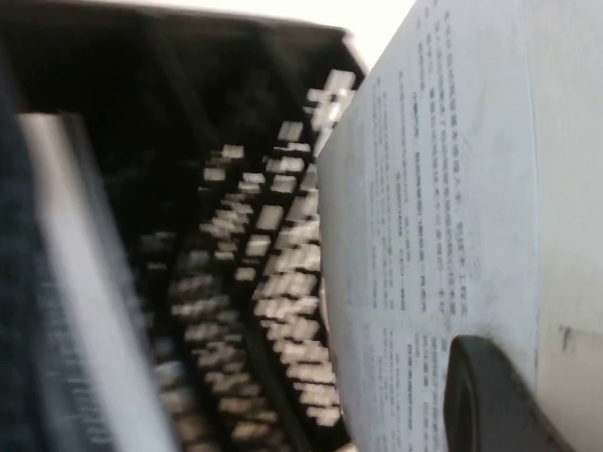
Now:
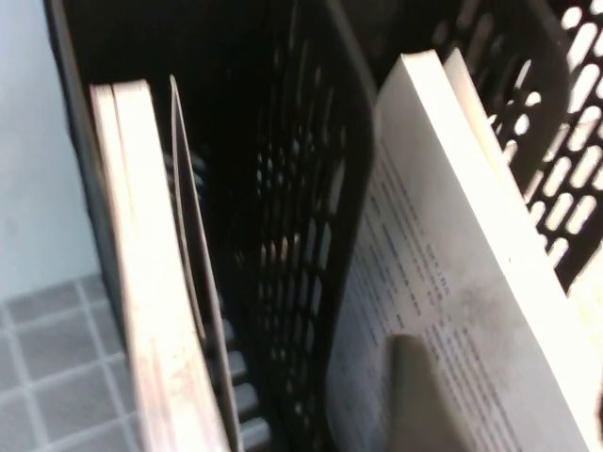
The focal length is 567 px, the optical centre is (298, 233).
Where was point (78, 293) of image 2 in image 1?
out of view
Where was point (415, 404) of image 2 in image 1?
on the gripper
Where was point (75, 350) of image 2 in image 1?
out of view
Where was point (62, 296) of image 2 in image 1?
out of view
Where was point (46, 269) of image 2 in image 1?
out of view
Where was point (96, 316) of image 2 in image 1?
out of view
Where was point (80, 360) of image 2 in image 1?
out of view
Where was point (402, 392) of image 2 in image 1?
on the gripper
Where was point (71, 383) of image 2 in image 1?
out of view
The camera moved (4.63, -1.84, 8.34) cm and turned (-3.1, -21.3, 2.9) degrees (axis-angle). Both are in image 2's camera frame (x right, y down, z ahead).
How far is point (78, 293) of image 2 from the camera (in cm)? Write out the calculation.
In image 1: out of view, so can't triangulate
Estimated depth: about 41.4 cm
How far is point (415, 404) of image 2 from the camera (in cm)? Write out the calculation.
In image 1: it moves with the camera, so can't triangulate
Estimated depth: about 8.3 cm
